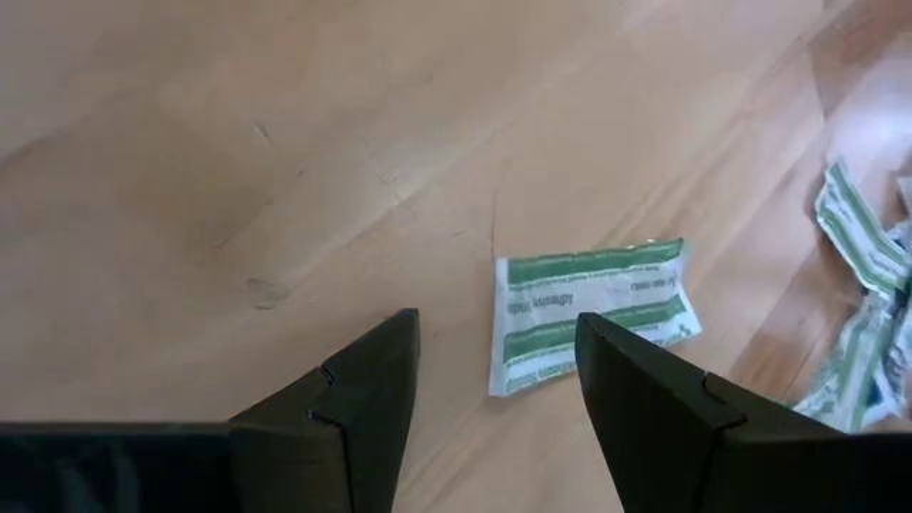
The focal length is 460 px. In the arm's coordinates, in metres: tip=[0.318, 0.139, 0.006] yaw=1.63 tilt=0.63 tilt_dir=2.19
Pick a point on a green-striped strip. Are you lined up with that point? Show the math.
Green-striped strip: at (527, 270)
Where the gripper would land if it went straight down: (487, 336)
Gap right in the image ≈ 0.011 m
Gap up in the image ≈ 0.016 m
Image right, in the arm's axes = (cos(yaw), sin(yaw)) = (cos(1.63), sin(1.63)) = (-0.059, 0.998)
Image up, in the arm's axes = (-sin(yaw), cos(yaw)) = (-0.998, -0.059)
Move = gap right × image right + gap up × image up = 0.011 × (-0.059, 0.998) + 0.016 × (-0.998, -0.059) = (-0.017, 0.010) m
Target = tip + move = (0.318, 0.139) + (-0.017, 0.010) = (0.301, 0.149) m
Distance to move = √((-0.017)² + 0.010²) = 0.01972 m
Lined up (within 0.02 m)? 0.01972 < 0.02, so yes
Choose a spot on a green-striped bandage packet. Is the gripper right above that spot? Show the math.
Green-striped bandage packet: at (619, 284)
Where the gripper would land if it went straight down: (487, 336)
Gap right in the image ≈ 0.046 m
Gap up in the image ≈ 0.011 m
Image right, in the arm's axes = (cos(yaw), sin(yaw)) = (cos(1.63), sin(1.63)) = (-0.059, 0.998)
Image up, in the arm's axes = (-sin(yaw), cos(yaw)) = (-0.998, -0.059)
Move = gap right × image right + gap up × image up = 0.046 × (-0.059, 0.998) + 0.011 × (-0.998, -0.059) = (-0.014, 0.045) m
Target = tip + move = (0.318, 0.139) + (-0.014, 0.045) = (0.304, 0.184) m
Distance to move = √((-0.014)² + 0.045²) = 0.047 m
Lined up (within 0.02 m)? 0.047 ≥ 0.02, so no
